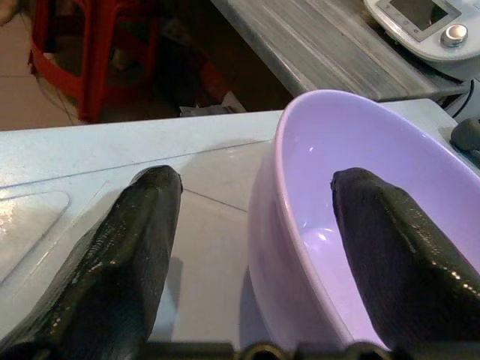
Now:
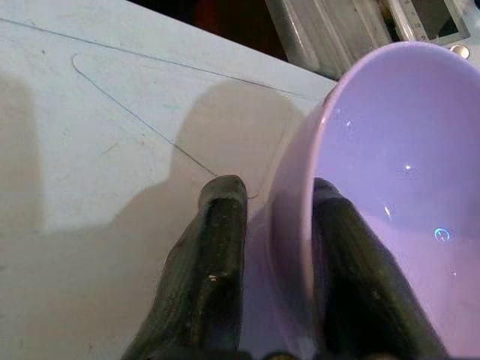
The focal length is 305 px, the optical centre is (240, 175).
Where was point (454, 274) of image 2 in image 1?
out of view
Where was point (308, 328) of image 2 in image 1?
on the gripper
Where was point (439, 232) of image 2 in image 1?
out of view
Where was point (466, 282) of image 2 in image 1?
out of view
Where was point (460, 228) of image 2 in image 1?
out of view
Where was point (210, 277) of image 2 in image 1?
on the gripper
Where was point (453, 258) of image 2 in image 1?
out of view
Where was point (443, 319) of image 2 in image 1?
out of view
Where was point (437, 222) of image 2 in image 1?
out of view
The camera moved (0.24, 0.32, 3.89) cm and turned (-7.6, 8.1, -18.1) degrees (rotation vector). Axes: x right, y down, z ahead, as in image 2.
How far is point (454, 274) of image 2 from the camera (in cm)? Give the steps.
Same point in image 1: out of view, so can't triangulate
Estimated depth ≈ 15.4 cm
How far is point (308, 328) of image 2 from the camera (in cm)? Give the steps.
Same point in image 1: it moves with the camera, so can't triangulate
Estimated depth ≈ 6.8 cm
